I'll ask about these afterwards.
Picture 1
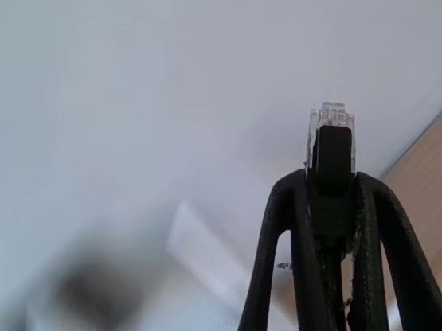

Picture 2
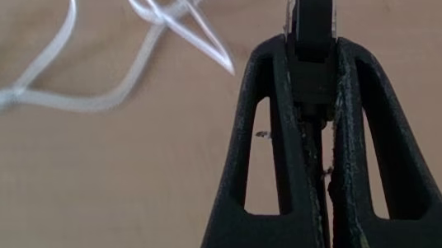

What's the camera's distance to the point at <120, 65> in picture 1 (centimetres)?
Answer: 39.5 cm
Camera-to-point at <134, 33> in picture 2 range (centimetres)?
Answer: 27.0 cm
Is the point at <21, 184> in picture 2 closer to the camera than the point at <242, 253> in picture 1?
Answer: Yes
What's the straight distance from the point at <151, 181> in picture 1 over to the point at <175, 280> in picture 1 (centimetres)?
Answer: 9.5 cm
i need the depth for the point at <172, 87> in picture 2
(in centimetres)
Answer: 26.1 cm
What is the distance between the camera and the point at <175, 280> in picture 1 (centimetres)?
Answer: 45.8 cm
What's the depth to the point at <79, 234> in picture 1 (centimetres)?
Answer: 40.9 cm
